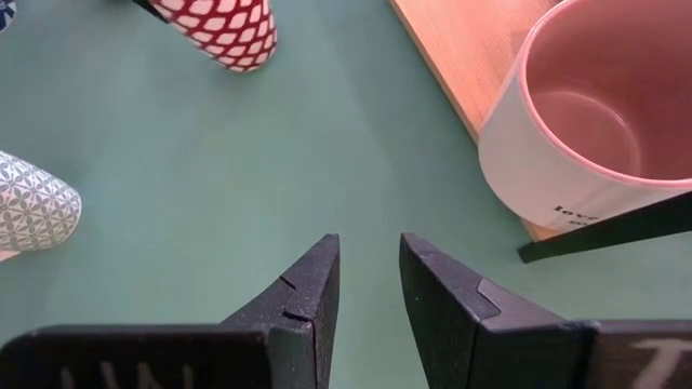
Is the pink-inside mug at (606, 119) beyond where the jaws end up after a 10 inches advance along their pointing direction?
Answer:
nope
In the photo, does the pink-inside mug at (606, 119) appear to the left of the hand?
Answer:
nope
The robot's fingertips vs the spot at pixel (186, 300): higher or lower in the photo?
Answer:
higher
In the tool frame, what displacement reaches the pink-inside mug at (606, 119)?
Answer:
right by 5.9 inches, then up by 0.9 inches, then forward by 4.8 inches
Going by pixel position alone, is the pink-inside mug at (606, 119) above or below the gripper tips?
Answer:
above
